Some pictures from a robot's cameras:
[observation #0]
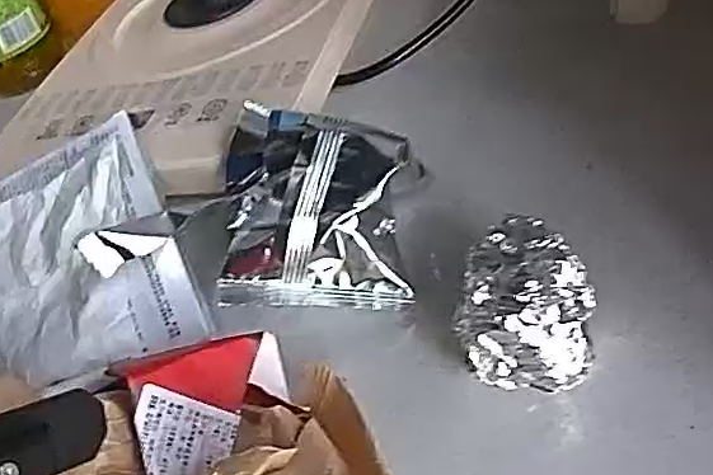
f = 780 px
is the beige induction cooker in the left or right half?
Left.
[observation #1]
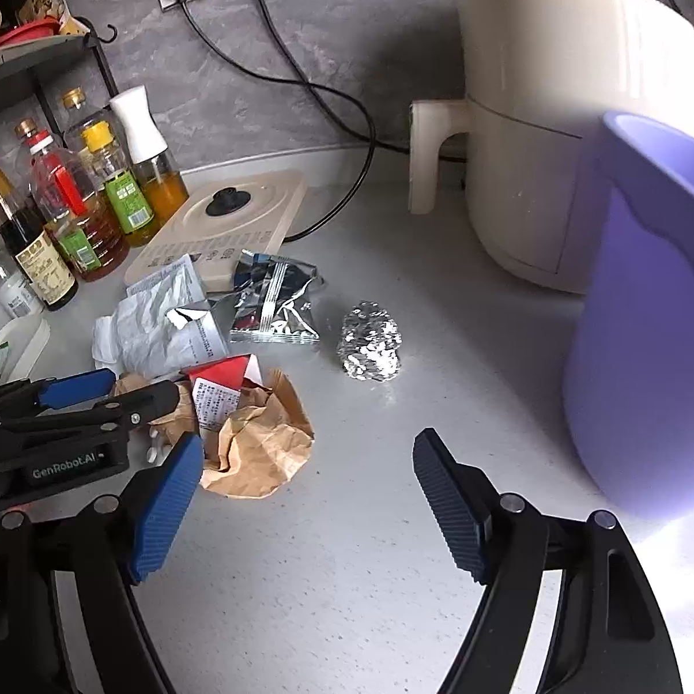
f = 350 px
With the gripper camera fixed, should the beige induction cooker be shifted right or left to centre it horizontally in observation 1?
Right.
